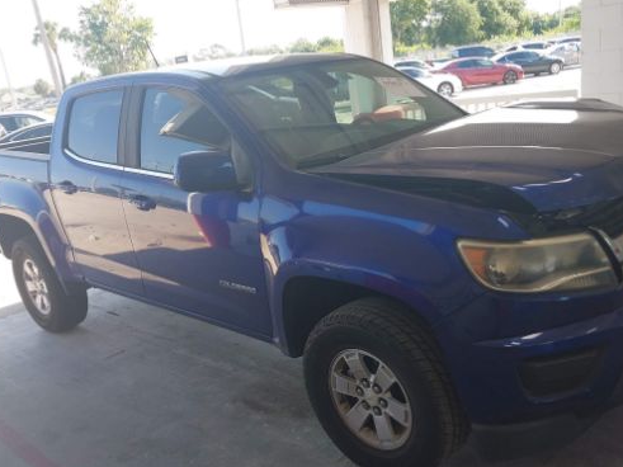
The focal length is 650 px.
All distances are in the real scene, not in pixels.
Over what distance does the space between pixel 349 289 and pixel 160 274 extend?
56.3 inches

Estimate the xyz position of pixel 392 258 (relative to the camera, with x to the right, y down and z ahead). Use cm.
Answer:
(31, 9, 248)

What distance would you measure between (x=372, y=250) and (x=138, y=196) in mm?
1702

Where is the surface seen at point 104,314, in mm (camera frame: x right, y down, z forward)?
(-1770, 692, 5622)

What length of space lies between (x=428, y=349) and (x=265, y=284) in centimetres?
96

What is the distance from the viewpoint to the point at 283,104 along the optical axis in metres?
3.40

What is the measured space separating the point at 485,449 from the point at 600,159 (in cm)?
117

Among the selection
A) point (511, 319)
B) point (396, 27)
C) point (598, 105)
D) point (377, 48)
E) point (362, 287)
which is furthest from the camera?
point (396, 27)

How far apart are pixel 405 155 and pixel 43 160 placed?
2.95 m

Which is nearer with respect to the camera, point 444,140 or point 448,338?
point 448,338

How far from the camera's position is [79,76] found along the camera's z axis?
57.3m

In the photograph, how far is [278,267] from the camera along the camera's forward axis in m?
2.95

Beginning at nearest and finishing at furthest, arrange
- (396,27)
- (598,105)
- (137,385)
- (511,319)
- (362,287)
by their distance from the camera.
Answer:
(511,319) < (362,287) < (598,105) < (137,385) < (396,27)

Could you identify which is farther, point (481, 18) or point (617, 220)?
point (481, 18)

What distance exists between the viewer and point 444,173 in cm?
247

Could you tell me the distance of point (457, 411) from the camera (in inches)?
99.2

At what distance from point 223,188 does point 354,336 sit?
37.0 inches

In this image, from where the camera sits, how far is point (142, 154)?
378 centimetres

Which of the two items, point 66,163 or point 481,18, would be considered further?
point 481,18

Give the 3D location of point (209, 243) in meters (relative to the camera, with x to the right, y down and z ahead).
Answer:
(-0.52, 0.05, 3.35)

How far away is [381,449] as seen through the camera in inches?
110

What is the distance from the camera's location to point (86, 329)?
5316mm

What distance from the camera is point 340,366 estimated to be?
285 cm
